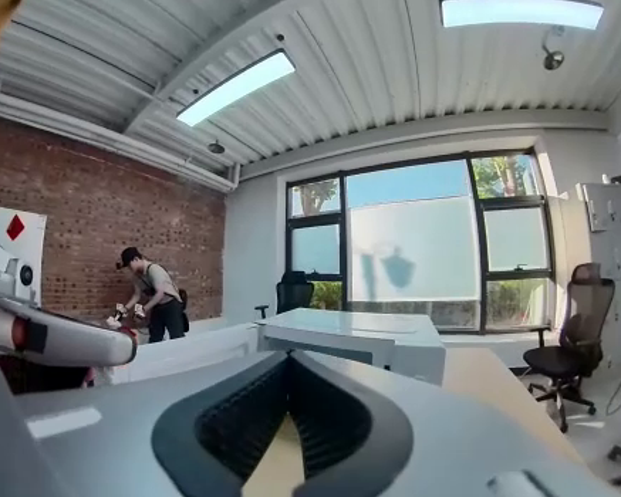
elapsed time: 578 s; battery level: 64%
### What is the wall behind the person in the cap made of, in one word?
Brick

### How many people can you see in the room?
Just one

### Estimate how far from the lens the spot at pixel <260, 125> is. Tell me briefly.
Maybe 7.8 ft.

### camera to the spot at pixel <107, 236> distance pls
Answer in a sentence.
Its depth is about 6.2 ft.

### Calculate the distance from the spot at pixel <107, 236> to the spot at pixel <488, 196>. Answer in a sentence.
I get 14.9 ft.

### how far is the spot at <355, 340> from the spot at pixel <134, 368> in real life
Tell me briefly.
~1.4 ft

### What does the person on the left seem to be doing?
They are leaning forward and working with their hands, perhaps handling some equipment.

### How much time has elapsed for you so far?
578 seconds have elapsed.

